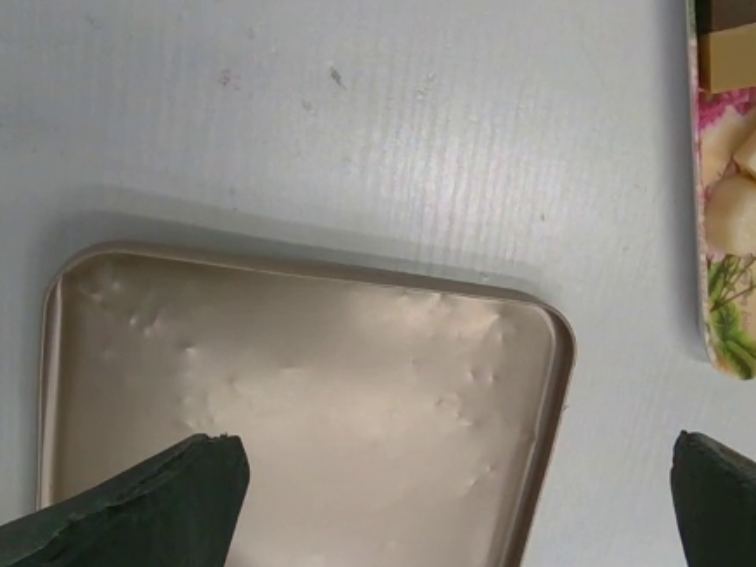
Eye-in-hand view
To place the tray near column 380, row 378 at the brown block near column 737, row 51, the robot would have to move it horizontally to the right in the image.
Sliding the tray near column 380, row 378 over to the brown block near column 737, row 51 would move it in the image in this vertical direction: up.
